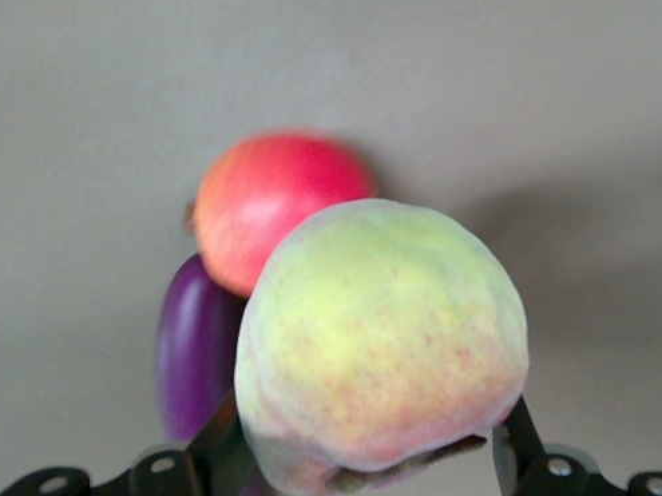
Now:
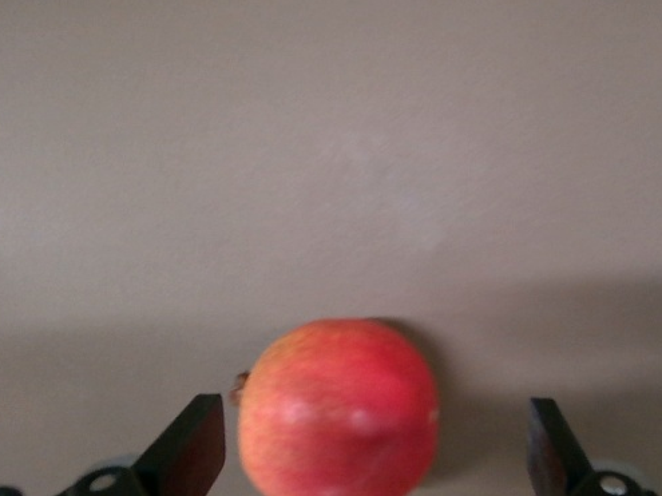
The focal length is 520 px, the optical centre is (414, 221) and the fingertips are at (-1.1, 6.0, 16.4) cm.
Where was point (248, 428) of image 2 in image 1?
[205, 234]
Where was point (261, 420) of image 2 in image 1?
[216, 224]
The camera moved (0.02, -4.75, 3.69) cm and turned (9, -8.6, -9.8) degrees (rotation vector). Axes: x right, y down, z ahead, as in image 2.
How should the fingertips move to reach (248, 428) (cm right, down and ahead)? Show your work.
Same point in image 1: (205, 234)
Lens distortion: small
With the camera's turn undone = (205, 234) rotated by (-9, 8.6, 9.8) degrees = (283, 286)
Parallax in y = 286 - 428 = -142 px
Pixels from centre = 286 - 221 = 65 px
Depth = (focal length × move down - pixels from centre × move ahead) / parallax = (520 × (-4.75) - 65 × 3.69) / (-142) = (-2470 - 239.85) / (-142) = -2709.85 / (-142) = 19.1 cm
Right of the camera = (x - centre x) × depth / focal length = (248 - 414) × 19.1 / 520 = -6.1 cm
Down from the camera = (y - centre y) × depth / focal length = (428 - 221) × 19.1 / 520 = 7.6 cm
Offset = (right, down, depth) - fingertips = (-6.1, 7.6, 19.1) - (-1.1, 6.0, 16.4) = (-5.0, 1.6, 2.7) cm
Between the fingers? no
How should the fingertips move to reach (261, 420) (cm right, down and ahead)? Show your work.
Same point in image 1: (216, 224)
Lens distortion: small
With the camera's turn undone = (216, 224) rotated by (-9, 8.6, 9.8) degrees = (295, 278)
Parallax in y = 278 - 420 = -142 px
Pixels from centre = 278 - 221 = 57 px
Depth = (focal length × move down - pixels from centre × move ahead) / parallax = (520 × (-4.75) - 57 × 3.69) / (-142) = (-2470 - 210.33) / (-142) = -2680.33 / (-142) = 18.9 cm
Right of the camera = (x - centre x) × depth / focal length = (261 - 414) × 18.9 / 520 = -5.6 cm
Down from the camera = (y - centre y) × depth / focal length = (420 - 221) × 18.9 / 520 = 7.2 cm
Offset = (right, down, depth) - fingertips = (-5.6, 7.2, 18.9) - (-1.1, 6.0, 16.4) = (-4.5, 1.2, 2.5) cm
Between the fingers? no
